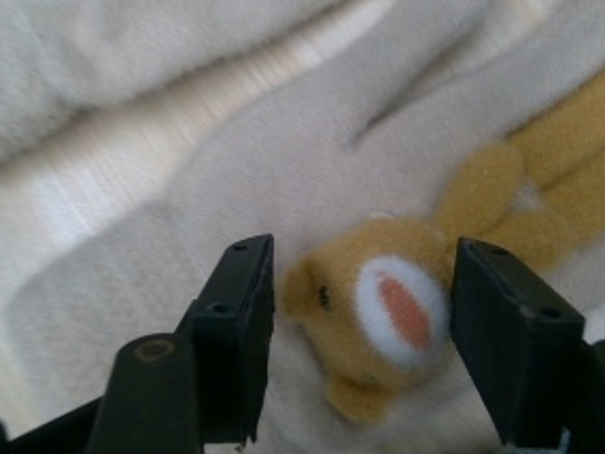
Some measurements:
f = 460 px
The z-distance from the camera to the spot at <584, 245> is 0.119 m.
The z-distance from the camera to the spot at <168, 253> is 0.133 m.
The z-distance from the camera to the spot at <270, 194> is 0.133 m.
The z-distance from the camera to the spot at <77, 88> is 0.123 m.
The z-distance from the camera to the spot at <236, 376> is 0.070 m.
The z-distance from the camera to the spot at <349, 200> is 0.132 m.
